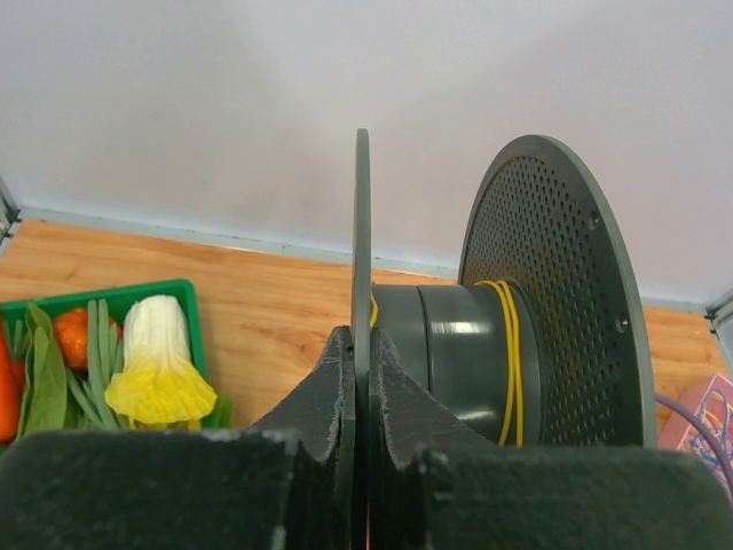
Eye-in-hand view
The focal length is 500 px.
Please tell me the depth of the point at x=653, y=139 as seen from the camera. 61 centimetres.
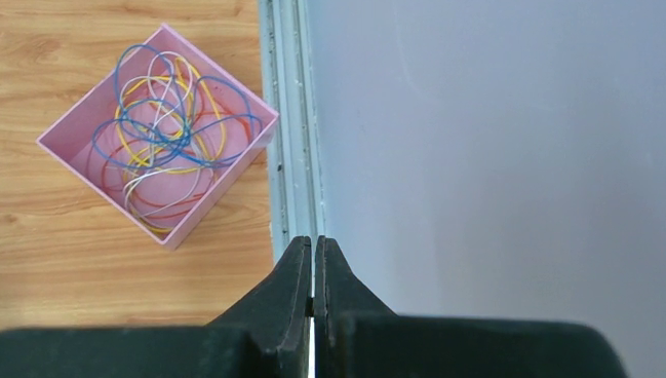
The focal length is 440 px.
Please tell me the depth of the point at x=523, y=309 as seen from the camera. 20 centimetres.
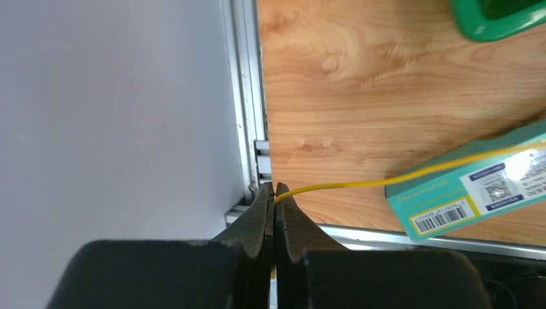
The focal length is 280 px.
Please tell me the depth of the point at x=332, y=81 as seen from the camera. 26 centimetres.
